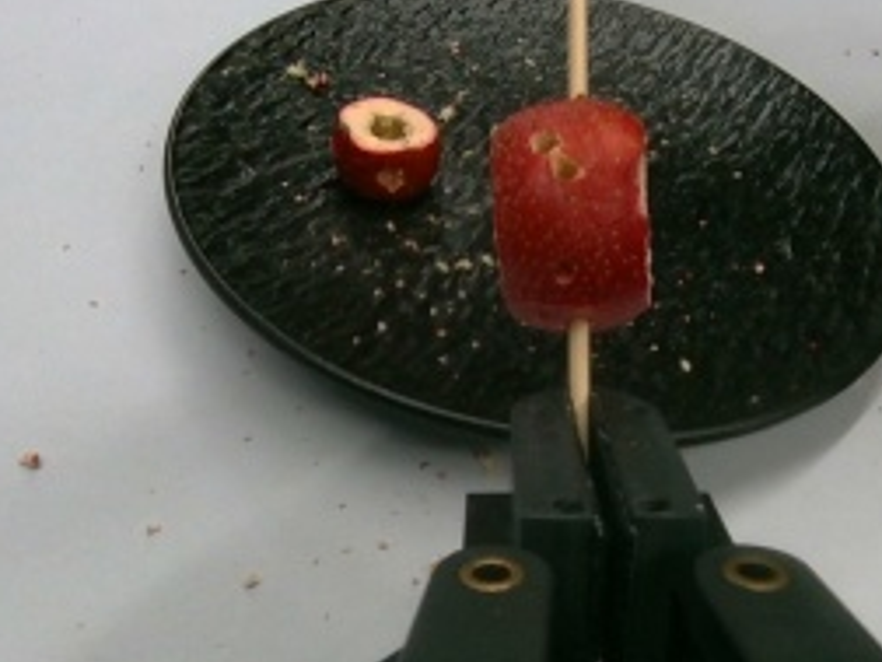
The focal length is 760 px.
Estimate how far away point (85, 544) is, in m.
0.15
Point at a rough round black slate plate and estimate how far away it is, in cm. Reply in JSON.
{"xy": [358, 278], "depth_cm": 18.8}
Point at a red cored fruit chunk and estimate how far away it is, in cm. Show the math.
Pixel: (568, 141)
Edge pixels: (566, 103), (575, 320)
Apparent size = √((575 − 566)² + (320 − 103)²) = 217 px
Actual size ≈ 2.4 cm
Depth = focal length × actual size ÷ apparent size = 760 × 2.4 ÷ 217 = 8.4 cm
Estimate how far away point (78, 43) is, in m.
0.26
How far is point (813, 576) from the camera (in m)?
0.07
